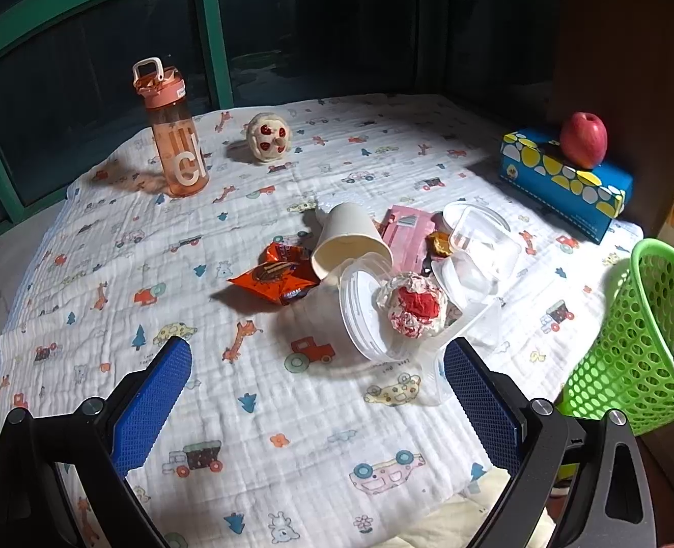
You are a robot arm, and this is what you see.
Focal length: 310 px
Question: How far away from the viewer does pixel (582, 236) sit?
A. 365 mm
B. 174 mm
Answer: A

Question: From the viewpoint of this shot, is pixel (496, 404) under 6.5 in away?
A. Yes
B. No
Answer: A

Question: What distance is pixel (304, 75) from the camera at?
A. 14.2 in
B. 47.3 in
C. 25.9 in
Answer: C

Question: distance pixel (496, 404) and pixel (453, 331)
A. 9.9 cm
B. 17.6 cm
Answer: B

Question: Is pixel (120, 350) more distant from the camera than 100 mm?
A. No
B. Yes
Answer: B

